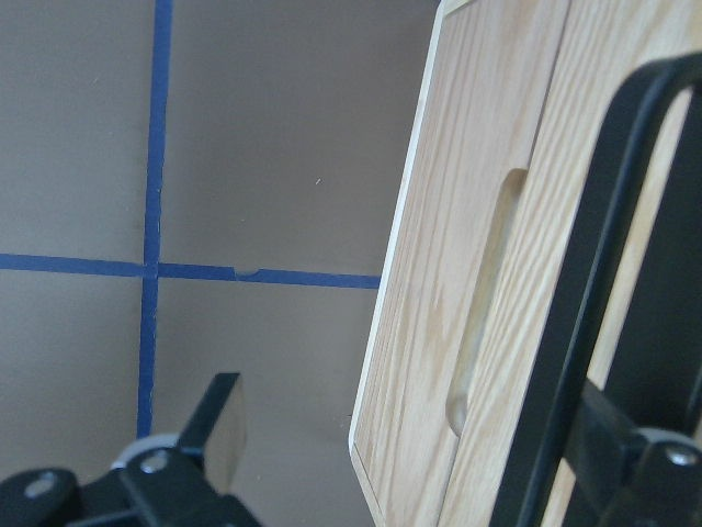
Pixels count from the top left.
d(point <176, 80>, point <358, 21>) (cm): 12.3
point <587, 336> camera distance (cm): 11.6
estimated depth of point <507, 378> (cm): 20.1
